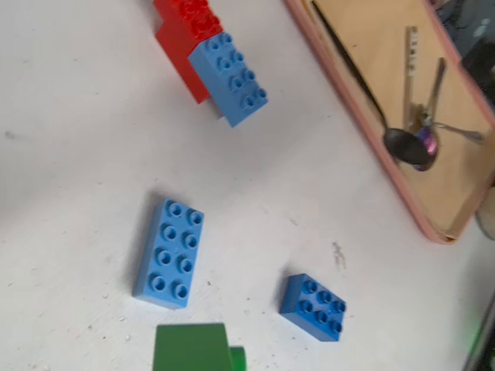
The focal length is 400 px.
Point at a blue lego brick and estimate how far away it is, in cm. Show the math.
Location: (162, 287)
Endpoints: (158, 304), (183, 205)
Size in the image = √((183 - 158)² + (304 - 205)²) = 102 px
Actual size ≈ 6.4 cm
Distance from the camera = focal length · actual size / size in the image = 400 · 6.4 / 102 = 25.1 cm
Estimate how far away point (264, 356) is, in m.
0.30
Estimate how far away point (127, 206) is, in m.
0.28
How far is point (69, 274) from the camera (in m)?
0.25
